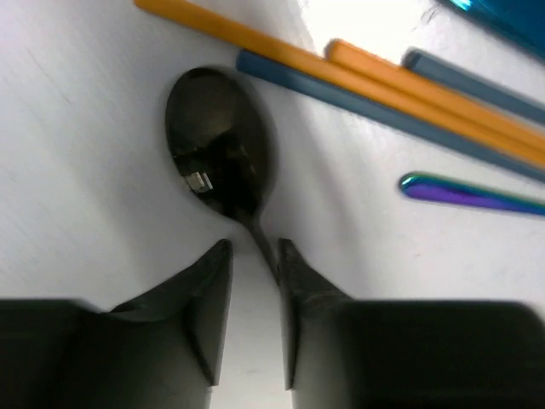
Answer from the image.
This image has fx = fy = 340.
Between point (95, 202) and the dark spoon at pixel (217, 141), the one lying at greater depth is point (95, 202).
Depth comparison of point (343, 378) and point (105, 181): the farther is point (105, 181).
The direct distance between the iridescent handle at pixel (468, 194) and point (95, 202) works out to 15.4 centimeters.
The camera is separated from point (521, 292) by 16.7 centimeters.
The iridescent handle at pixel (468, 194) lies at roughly 13.5 centimeters from the camera.
